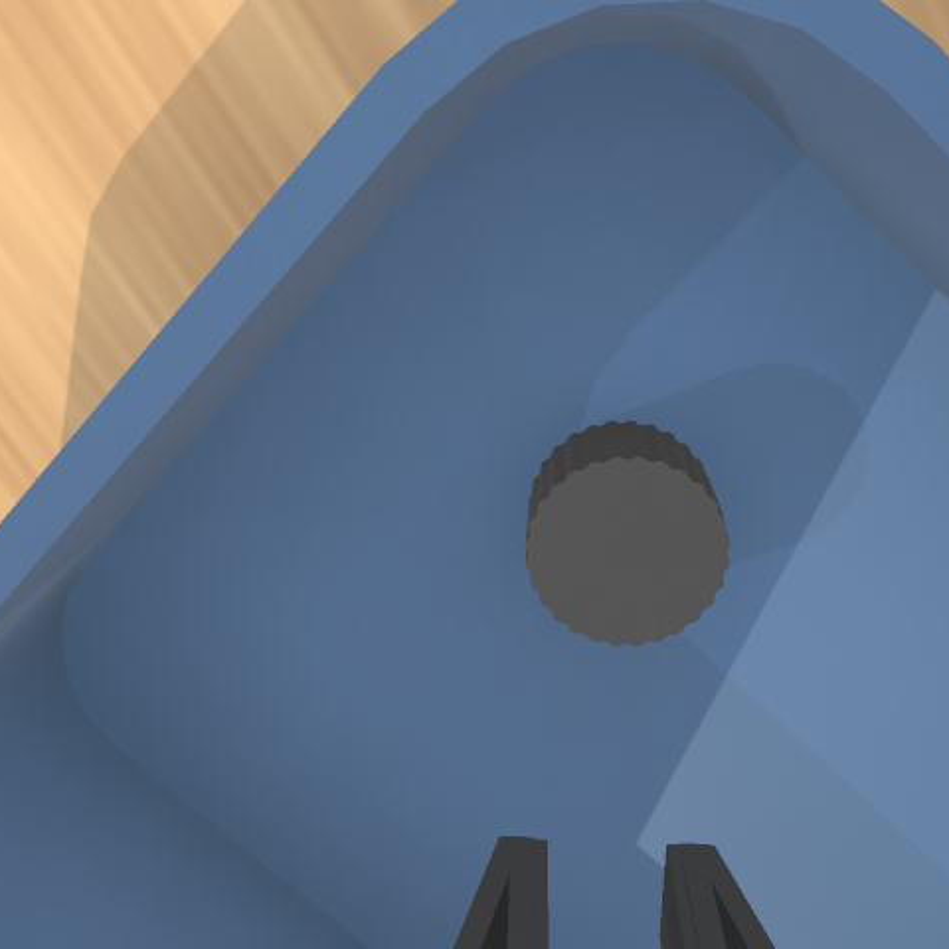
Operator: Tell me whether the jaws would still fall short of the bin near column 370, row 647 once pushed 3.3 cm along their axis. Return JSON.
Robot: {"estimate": true}
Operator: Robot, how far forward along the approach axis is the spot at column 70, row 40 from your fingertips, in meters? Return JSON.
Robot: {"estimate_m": 0.075}
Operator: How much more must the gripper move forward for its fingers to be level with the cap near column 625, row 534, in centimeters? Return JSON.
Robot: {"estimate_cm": 5.2}
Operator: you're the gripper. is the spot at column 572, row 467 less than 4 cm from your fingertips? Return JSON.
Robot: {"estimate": false}
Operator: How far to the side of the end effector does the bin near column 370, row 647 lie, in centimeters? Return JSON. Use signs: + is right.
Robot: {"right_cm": -3.3}
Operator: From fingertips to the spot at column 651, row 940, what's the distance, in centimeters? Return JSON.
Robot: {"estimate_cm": 9.5}
